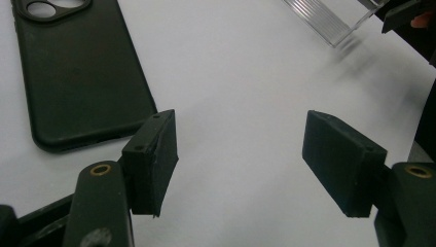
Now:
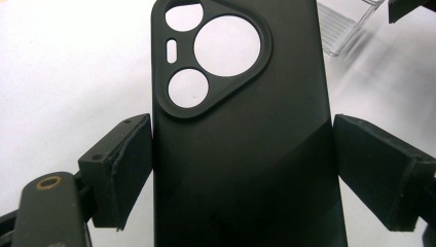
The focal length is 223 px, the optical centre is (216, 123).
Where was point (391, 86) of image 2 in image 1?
[372, 82]
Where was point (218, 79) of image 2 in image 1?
moved
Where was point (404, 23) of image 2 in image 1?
[383, 41]
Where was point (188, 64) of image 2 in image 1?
moved
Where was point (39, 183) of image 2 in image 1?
on the gripper
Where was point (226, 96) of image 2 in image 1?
moved
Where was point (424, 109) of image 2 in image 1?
[393, 105]
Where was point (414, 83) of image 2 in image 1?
[388, 85]
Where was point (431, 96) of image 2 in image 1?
[398, 97]
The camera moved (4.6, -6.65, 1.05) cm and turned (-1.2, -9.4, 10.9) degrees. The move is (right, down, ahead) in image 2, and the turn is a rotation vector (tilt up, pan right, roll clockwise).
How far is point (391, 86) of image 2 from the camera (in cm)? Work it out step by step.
Same point in image 1: (372, 82)
Lens distortion: small
Without the rotation = (372, 82) rotated by (1.2, 9.4, -10.9) degrees = (422, 34)
Shift in y = 34 - 86 = -52 px
Pixels from centre = 34 - 123 = -89 px
Depth = (focal length * move down - pixels from centre * move ahead) / shift = (223 * (-6.65) - (-89) * 1.05) / (-52) = (-1482.95 - (-93.45)) / (-52) = -1389.5 / (-52) = 26.7 cm
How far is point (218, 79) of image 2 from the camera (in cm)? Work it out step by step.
Same point in image 1: it moved, so can't triangulate
Depth by eye ≈ 8.4 cm
